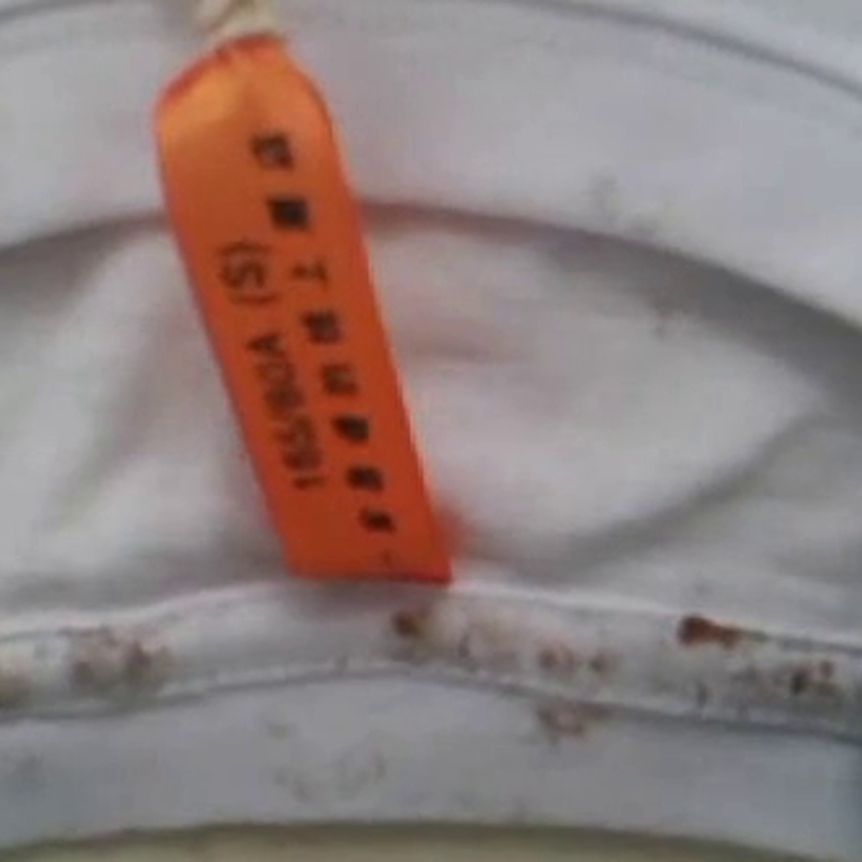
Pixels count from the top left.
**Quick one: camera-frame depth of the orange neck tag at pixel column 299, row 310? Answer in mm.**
Roughly 94 mm.

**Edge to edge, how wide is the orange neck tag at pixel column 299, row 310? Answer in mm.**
Roughly 13 mm.

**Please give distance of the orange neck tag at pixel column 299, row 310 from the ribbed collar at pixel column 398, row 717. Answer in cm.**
Roughly 4.6 cm.

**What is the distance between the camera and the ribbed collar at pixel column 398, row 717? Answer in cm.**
Roughly 12.1 cm.

